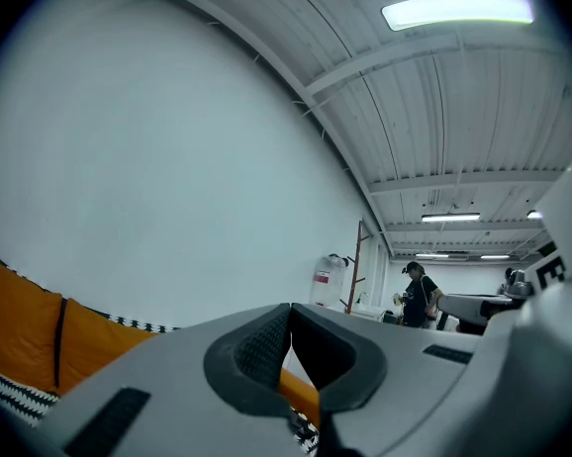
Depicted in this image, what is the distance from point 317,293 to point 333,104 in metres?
2.105

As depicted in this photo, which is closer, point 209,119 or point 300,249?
point 209,119

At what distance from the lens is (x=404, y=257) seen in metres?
4.859

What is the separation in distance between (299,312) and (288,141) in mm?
1470

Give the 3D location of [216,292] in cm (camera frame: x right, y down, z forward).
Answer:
(-39.2, 35.9, 76.1)

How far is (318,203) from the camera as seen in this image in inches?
61.63

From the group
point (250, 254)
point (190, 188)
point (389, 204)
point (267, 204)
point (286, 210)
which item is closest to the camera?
point (190, 188)

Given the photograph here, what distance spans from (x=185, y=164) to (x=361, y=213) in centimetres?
280.9

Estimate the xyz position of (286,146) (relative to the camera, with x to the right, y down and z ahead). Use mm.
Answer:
(3, -740, 1254)

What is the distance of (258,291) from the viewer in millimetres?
970

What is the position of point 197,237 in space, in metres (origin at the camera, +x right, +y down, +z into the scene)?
(-0.461, 0.049, 0.714)

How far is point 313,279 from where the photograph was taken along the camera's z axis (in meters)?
1.426

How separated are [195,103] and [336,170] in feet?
6.027

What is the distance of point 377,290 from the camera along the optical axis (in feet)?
13.275

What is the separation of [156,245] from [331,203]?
1.725 m

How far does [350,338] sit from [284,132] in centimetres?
152.5

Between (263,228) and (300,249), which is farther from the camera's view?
(300,249)

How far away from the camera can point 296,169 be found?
52.69 inches

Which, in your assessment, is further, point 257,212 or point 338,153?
point 338,153

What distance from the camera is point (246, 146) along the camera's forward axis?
0.958 metres

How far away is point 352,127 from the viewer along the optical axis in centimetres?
163.9

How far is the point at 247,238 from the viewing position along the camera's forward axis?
3.081 feet

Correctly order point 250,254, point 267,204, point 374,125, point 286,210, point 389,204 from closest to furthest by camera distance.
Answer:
point 250,254 → point 267,204 → point 286,210 → point 374,125 → point 389,204
